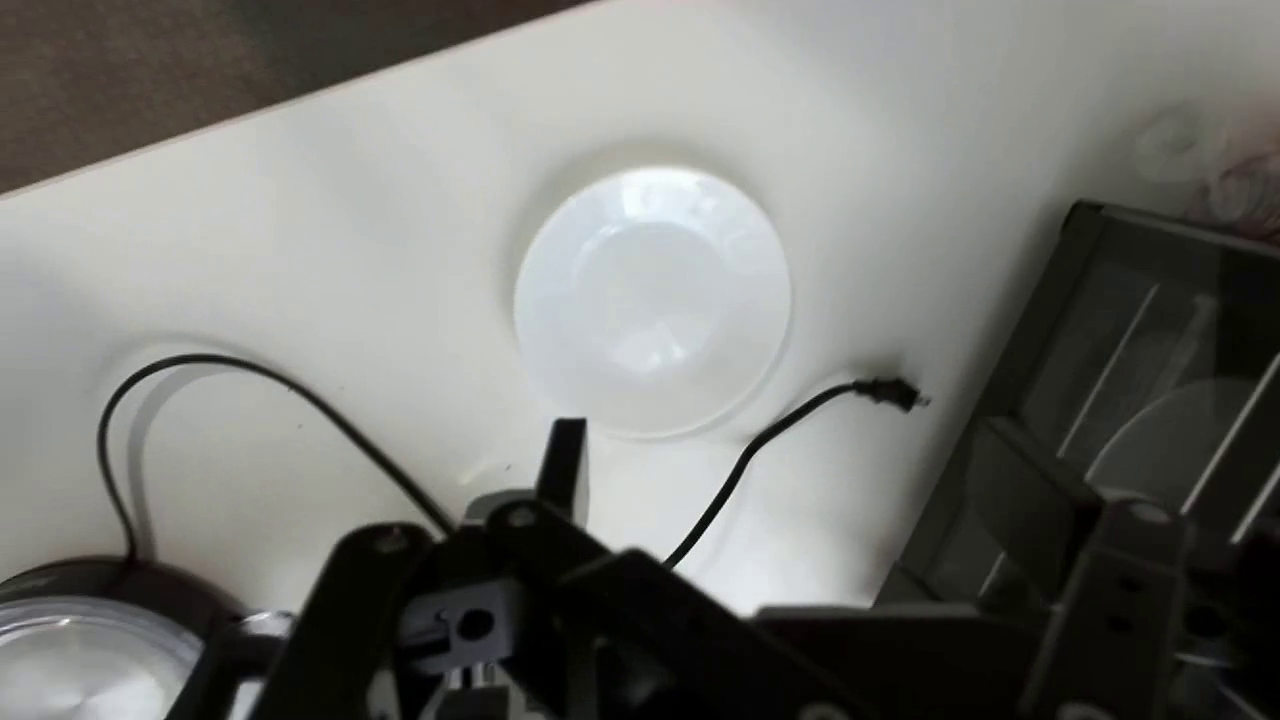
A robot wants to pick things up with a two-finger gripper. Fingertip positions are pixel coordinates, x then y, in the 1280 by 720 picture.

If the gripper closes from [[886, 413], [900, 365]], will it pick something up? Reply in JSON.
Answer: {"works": true}

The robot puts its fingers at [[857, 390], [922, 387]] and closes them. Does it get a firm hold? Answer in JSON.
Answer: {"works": false, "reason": "slips"}

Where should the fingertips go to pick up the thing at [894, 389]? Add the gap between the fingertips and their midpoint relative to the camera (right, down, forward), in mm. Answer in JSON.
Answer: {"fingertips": [[875, 421], [898, 355]], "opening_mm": 51, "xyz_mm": [170, 18, 512]}

